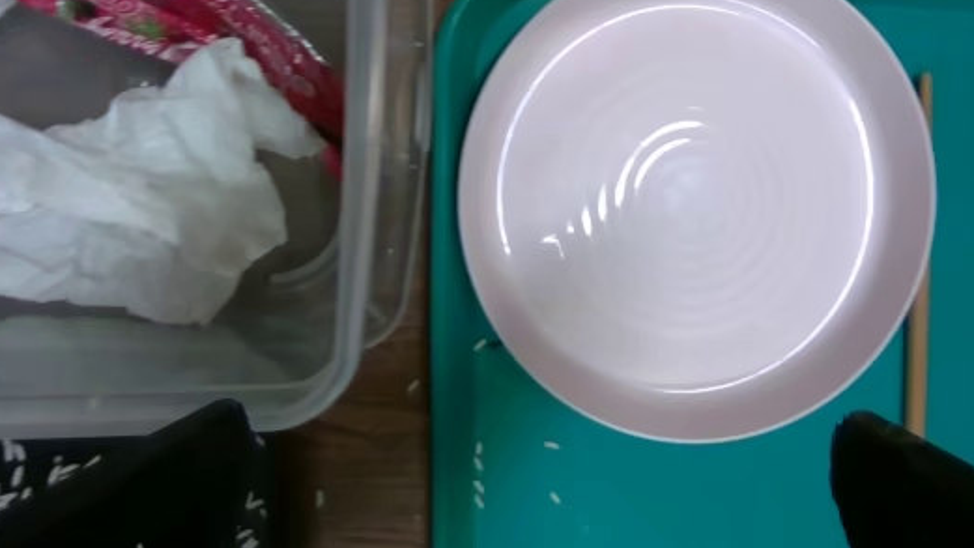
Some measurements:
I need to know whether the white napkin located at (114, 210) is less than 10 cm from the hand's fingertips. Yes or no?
no
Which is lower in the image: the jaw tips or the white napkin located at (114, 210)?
the jaw tips
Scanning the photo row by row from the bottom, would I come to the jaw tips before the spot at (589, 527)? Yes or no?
no
